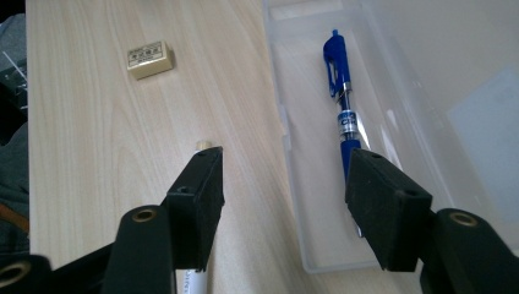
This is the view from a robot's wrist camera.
What is the distance between the camera and the eraser at pixel column 149, row 59?
It's about 20.4 centimeters away.
How wide is the eraser at pixel column 149, row 59 from the gripper's point of view?
Close to 2.4 centimeters.
At what distance from the camera does the plastic case appear?
Maybe 19.1 centimeters.
I want to know how far the eraser at pixel column 149, row 59 is from the blue pen at pixel column 334, row 49.
Around 13.9 centimeters.
